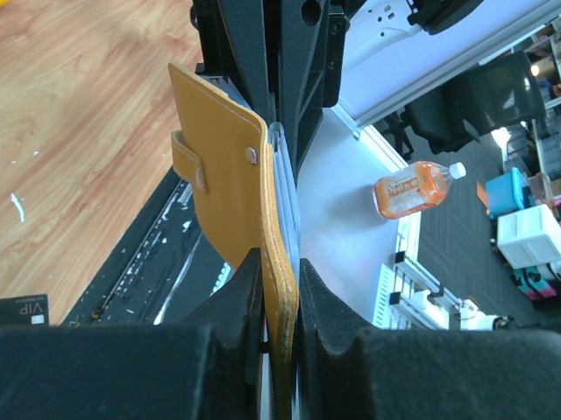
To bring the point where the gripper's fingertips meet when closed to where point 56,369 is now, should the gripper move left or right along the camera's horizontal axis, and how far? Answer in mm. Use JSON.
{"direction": "left", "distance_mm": 21}

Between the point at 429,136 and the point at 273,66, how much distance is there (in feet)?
7.806

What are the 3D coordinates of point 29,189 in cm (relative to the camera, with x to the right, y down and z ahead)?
(-28.8, -2.4, 43.5)

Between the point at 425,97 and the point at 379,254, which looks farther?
the point at 425,97

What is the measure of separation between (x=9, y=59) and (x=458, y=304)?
102.5 centimetres

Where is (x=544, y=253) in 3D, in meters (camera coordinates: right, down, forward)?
(2.371, 0.389, 3.326)

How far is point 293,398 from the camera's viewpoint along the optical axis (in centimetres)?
9.8

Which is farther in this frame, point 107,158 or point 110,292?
point 107,158

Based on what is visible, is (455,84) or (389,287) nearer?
(389,287)

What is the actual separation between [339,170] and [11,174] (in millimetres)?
610

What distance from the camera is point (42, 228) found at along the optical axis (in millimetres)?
430

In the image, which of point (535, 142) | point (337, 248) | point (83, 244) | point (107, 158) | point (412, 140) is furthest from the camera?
point (535, 142)

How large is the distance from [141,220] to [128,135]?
0.127 m

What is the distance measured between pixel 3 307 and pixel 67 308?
60 millimetres

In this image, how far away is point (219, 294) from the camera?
10.0cm

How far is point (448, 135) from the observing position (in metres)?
2.420

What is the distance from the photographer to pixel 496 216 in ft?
12.376

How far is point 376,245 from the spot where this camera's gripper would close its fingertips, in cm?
73.3

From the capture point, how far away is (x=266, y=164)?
0.417ft

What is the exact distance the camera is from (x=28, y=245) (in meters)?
0.416

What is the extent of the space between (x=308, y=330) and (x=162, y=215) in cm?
48.9

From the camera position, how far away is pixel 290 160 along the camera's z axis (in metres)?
0.151

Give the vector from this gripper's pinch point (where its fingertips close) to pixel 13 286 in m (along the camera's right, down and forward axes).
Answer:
(-0.281, 0.060, 0.246)

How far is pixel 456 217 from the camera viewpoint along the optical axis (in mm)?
3268

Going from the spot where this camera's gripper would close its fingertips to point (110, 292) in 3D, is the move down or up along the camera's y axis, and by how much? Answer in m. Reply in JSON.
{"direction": "down", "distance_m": 0.080}

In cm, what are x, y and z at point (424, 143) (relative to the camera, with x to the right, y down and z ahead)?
(115.9, -53.9, 302.5)

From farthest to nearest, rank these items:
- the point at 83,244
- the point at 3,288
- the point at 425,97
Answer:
the point at 425,97, the point at 83,244, the point at 3,288
